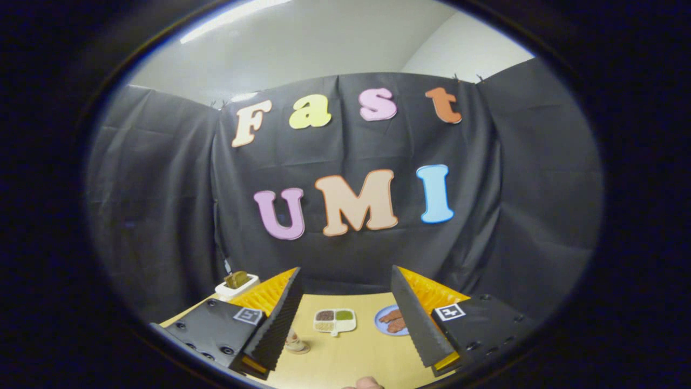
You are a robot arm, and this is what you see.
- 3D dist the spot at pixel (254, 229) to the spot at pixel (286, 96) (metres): 0.89
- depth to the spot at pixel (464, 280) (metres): 0.67
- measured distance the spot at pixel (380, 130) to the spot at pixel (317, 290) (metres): 1.00
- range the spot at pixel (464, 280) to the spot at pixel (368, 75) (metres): 1.35
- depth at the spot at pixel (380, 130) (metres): 0.76
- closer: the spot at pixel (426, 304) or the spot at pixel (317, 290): spot at pixel (426, 304)
